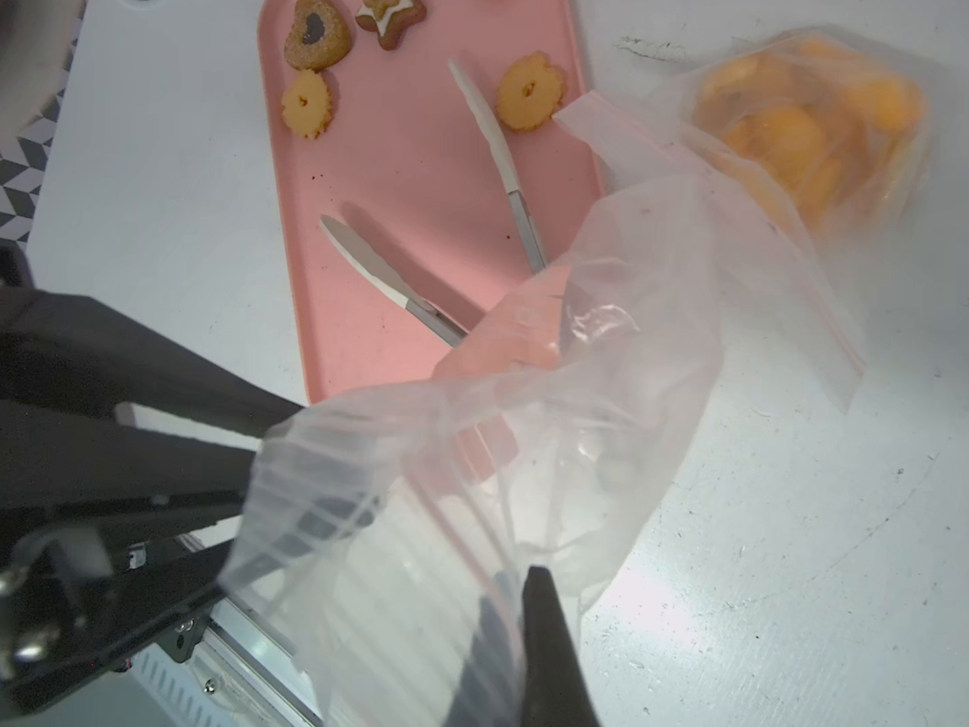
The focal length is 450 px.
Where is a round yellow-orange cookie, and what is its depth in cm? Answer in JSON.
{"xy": [529, 92], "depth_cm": 26.7}
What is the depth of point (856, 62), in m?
0.217
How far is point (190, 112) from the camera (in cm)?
36.7
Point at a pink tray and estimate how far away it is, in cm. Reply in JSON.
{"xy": [400, 170], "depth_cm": 29.7}
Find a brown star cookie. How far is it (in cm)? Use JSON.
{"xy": [390, 11], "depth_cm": 29.5}
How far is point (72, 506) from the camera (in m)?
0.086
